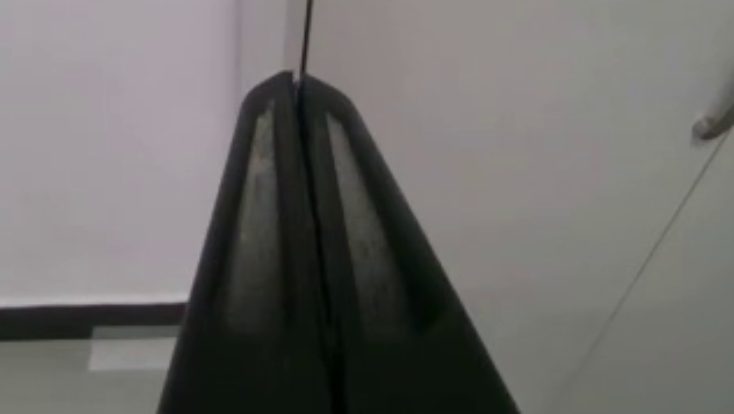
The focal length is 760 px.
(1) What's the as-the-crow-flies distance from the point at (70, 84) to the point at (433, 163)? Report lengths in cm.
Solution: Looks like 34.7 centimetres.
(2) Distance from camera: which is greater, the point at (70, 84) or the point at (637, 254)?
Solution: Probably the point at (70, 84).
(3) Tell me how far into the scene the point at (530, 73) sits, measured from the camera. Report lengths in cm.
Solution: Approximately 34.6 centimetres.
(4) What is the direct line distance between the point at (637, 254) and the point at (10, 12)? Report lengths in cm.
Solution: It's about 45.8 centimetres.
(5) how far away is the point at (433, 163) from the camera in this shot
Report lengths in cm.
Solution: The point at (433, 163) sits about 37.6 centimetres away.
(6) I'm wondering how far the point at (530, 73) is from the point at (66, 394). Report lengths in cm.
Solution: About 64.4 centimetres, straight-line.
